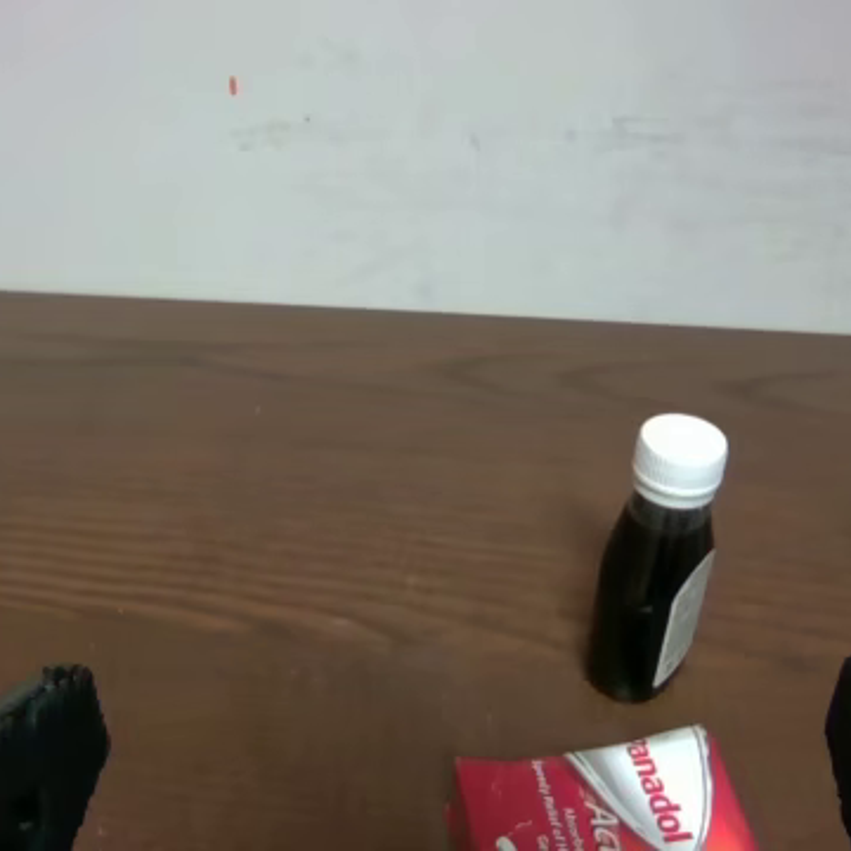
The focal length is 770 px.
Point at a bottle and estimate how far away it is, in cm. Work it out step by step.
Pixel: (660, 551)
Edge pixels: (608, 545), (711, 573)
Span in pixels = sqrt((711 - 608)^2 + (573 - 545)^2) = 107 px
Real span: about 3.8 cm
Distance = focal length * real span / span in pixels = 770 * 3.8 / 107 = 27.3 cm
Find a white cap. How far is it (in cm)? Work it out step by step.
Pixel: (681, 445)
Edge pixels: (668, 507), (688, 417)
Span in pixels = sqrt((688 - 668)^2 + (507 - 417)^2) = 92 px
Real span: about 3.2 cm
Distance = focal length * real span / span in pixels = 770 * 3.2 / 92 = 26.8 cm
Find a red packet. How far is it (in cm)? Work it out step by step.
Pixel: (634, 795)
Edge pixels: (459, 788), (731, 788)
Span in pixels = 731 - 459 = 272 px
Real span: about 8.3 cm
Distance = focal length * real span / span in pixels = 770 * 8.3 / 272 = 23.5 cm
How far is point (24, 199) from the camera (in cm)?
59.6
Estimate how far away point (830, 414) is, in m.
0.49
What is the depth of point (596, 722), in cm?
29.4
